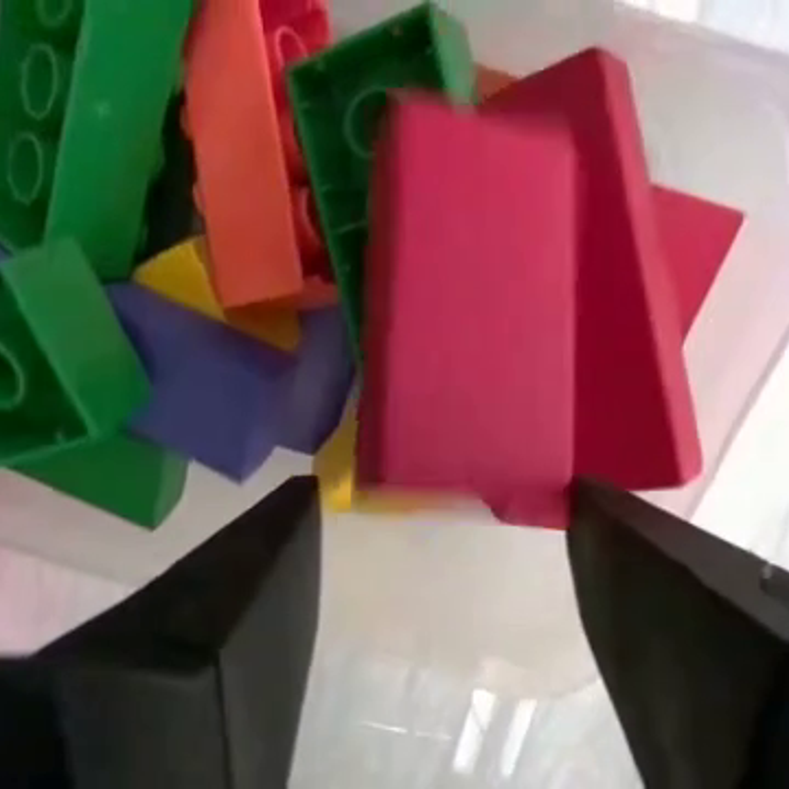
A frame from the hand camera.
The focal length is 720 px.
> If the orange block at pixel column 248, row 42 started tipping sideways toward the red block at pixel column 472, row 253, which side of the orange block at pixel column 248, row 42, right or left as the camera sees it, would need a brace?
right
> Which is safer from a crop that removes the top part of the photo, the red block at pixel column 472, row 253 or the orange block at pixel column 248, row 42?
the red block
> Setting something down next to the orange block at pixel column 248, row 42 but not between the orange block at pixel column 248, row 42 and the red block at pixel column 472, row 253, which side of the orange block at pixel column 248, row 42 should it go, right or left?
left
